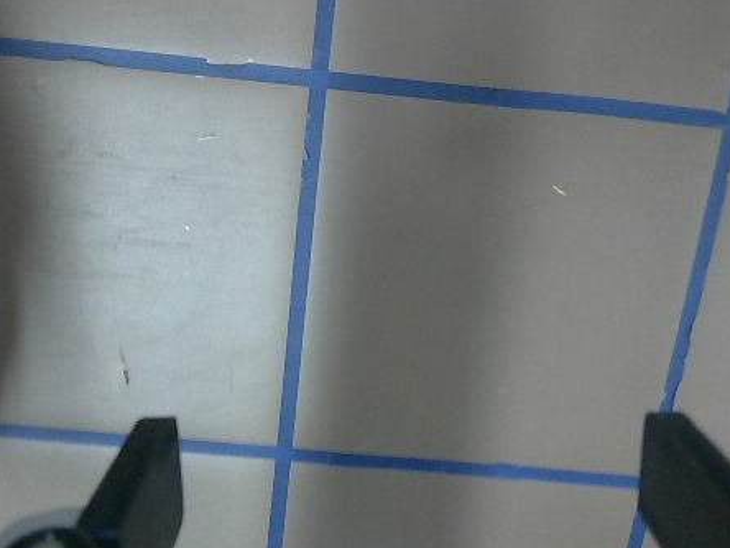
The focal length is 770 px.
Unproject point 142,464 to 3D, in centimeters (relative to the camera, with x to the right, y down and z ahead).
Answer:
(-3.7, 3.1, 12.7)

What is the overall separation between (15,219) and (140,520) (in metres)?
0.37

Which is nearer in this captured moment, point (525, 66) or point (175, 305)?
point (525, 66)

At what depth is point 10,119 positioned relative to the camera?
42.6 centimetres

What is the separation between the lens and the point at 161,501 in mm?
134

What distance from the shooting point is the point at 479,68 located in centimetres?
42.5

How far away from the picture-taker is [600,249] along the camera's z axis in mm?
459

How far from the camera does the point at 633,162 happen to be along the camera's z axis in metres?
0.44

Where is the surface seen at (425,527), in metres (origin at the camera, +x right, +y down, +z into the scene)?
(0.039, 0.166, 0.512)

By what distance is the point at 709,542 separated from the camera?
0.392 ft

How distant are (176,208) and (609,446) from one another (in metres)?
0.31

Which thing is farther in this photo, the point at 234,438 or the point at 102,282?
the point at 234,438

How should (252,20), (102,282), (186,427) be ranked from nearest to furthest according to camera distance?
(252,20), (102,282), (186,427)

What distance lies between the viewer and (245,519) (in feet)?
1.66

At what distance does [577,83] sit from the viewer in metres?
0.43

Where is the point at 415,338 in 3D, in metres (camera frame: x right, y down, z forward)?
(0.030, 0.039, 0.472)

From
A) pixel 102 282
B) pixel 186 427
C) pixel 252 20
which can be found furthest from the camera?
pixel 186 427

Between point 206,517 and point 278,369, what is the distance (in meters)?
0.12

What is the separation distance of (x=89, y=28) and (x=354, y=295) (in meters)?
0.21

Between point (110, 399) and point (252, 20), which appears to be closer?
point (252, 20)

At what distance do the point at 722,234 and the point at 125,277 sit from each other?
355 mm

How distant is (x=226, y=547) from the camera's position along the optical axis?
512 mm

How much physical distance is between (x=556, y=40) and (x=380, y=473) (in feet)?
0.93
